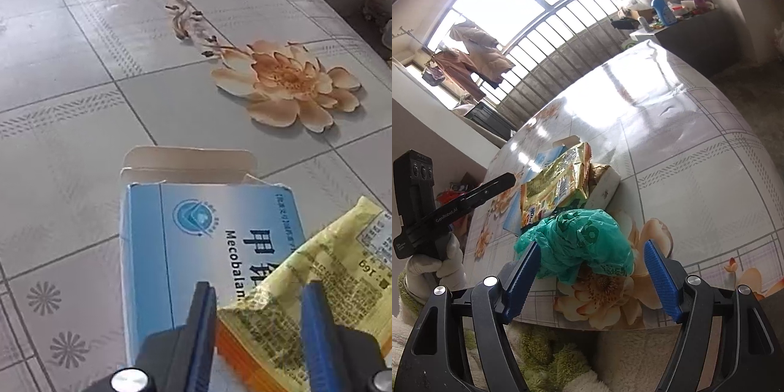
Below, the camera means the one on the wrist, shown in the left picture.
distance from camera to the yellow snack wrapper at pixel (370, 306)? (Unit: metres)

0.149 m.

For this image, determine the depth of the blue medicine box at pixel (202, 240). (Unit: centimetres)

16.5 cm.

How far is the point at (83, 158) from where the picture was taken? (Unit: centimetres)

22.0 cm.

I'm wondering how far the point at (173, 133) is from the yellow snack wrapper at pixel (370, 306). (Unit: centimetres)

13.9 cm.

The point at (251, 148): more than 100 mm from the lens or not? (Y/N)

Y.

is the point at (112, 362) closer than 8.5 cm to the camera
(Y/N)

N.

